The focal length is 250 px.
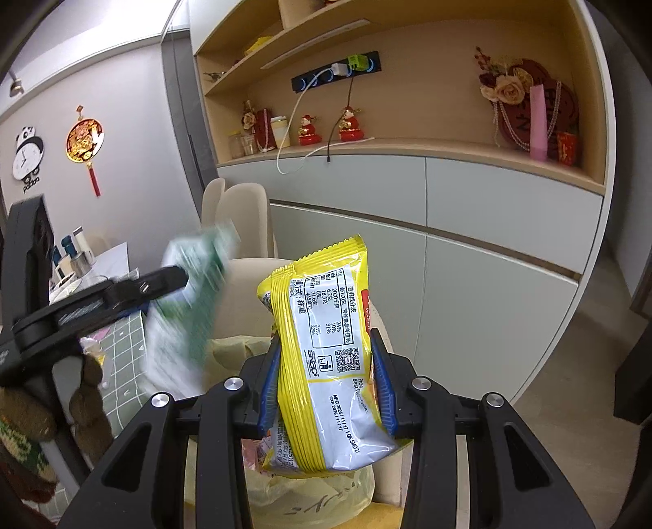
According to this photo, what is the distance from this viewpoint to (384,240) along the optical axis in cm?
71.0

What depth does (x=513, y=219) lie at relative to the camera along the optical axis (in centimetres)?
41.4

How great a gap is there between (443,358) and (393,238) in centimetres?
44.0

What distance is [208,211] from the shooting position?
1.29 m

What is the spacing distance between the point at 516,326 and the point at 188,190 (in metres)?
2.42

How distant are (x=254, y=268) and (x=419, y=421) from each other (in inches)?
11.60

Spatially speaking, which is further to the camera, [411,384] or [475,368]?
[475,368]

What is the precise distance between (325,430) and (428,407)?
0.04m

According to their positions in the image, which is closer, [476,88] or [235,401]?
[235,401]

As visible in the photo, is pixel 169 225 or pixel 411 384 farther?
pixel 169 225

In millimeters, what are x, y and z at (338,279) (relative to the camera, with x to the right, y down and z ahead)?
(5, 3, 114)

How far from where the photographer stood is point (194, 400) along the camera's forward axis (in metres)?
0.07

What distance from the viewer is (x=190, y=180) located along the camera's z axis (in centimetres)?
181.0

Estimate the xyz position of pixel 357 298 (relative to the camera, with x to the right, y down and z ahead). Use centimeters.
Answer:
(1.3, 1.1, 11.0)

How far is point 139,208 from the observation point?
65.47 inches

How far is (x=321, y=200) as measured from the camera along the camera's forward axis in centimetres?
81.6

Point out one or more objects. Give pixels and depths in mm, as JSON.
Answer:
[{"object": "blurred green packet", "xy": [188, 309], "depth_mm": 182}, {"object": "wooden shelf", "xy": [435, 150], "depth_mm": 471}, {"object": "yellow snack packet", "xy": [326, 358], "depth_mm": 101}]

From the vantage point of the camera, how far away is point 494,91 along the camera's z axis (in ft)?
1.41
